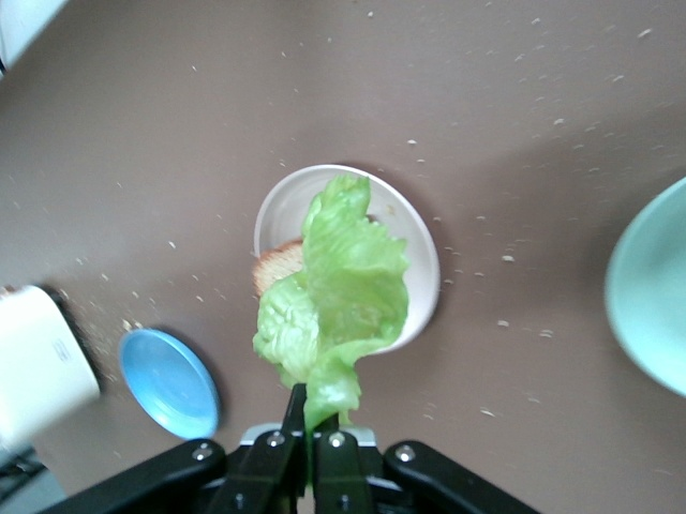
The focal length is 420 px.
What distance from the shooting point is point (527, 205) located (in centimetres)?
33.5

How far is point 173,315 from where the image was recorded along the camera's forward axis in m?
0.601

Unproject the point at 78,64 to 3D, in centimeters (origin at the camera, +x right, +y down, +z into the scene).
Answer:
(-32.6, -23.8, 50.2)

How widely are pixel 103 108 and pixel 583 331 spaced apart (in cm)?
58.3

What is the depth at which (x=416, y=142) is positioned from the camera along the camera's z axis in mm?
357

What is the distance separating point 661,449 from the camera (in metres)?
0.358

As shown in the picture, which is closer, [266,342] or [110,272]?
[266,342]

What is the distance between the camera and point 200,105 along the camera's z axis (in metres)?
0.442

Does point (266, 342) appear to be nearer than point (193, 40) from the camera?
Yes

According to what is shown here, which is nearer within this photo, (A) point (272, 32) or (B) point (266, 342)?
(B) point (266, 342)

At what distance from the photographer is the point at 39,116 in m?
0.571

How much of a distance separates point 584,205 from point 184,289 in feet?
1.583

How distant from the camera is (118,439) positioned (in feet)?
2.747

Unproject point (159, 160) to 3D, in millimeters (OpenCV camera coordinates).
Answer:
(-226, -120, 500)

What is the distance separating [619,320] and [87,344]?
2.670 ft

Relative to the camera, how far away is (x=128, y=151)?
518 mm

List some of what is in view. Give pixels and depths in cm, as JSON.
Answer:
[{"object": "leaf", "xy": [338, 283], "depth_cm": 15.5}, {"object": "plate", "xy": [420, 252], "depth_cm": 37.9}]

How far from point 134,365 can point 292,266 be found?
41.2 cm
